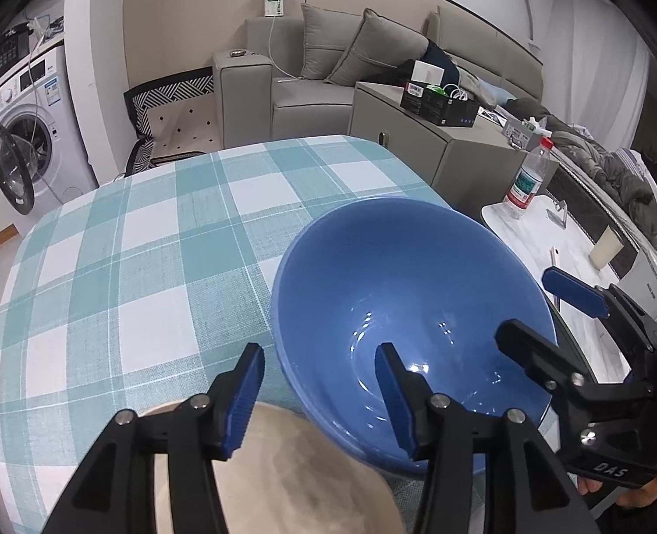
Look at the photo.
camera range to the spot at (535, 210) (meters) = 0.628
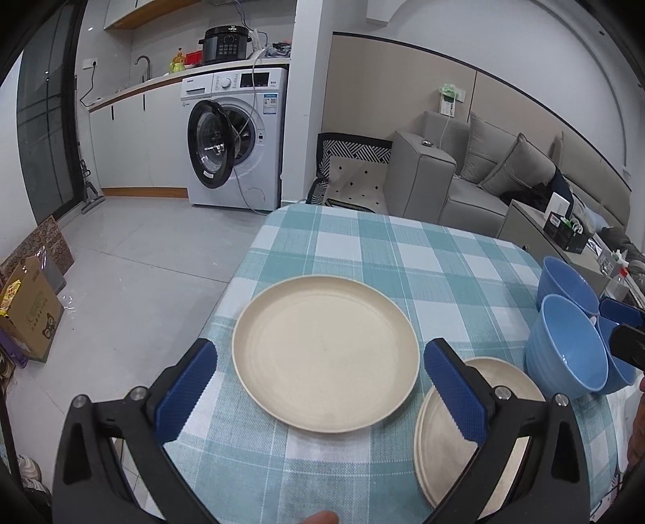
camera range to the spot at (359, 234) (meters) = 0.465
